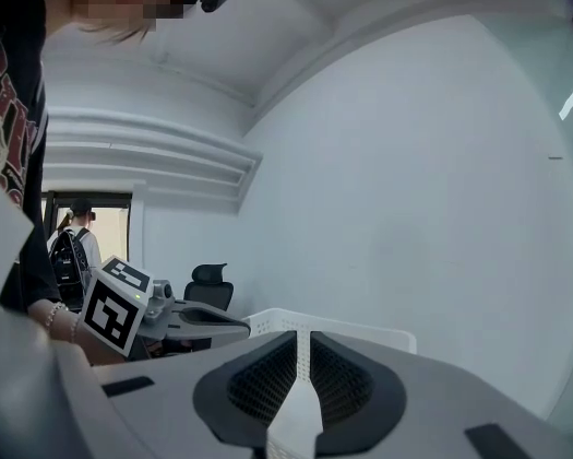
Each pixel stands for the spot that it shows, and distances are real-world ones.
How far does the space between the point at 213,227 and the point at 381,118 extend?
159.3 centimetres

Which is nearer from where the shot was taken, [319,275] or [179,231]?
[319,275]

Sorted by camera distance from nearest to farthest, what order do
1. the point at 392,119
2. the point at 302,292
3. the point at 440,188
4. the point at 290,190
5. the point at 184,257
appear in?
1. the point at 440,188
2. the point at 392,119
3. the point at 302,292
4. the point at 290,190
5. the point at 184,257

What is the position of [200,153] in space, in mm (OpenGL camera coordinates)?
(-731, 644, -1292)

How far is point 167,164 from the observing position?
4.431ft

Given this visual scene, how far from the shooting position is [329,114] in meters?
0.96

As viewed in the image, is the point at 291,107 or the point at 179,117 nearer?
the point at 291,107

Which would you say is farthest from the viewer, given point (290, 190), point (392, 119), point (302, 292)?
point (290, 190)

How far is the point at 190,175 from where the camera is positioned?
1483 millimetres

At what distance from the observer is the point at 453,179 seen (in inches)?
18.58

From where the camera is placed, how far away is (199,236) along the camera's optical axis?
1489 millimetres

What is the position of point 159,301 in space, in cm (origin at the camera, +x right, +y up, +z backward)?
(-15.3, -8.0, -16.3)

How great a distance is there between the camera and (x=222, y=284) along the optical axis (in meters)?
1.12

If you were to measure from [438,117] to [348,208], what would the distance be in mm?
636

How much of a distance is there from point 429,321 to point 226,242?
5.595 ft

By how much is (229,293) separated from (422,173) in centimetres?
129.4

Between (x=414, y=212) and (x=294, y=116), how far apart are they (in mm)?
1148

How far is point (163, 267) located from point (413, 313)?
1767 millimetres

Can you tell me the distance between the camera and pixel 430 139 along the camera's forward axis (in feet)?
1.76

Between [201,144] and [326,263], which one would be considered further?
[201,144]

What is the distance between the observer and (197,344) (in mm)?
151

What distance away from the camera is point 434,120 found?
20.25 inches

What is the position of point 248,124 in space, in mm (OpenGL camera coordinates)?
(-490, 1300, -1888)
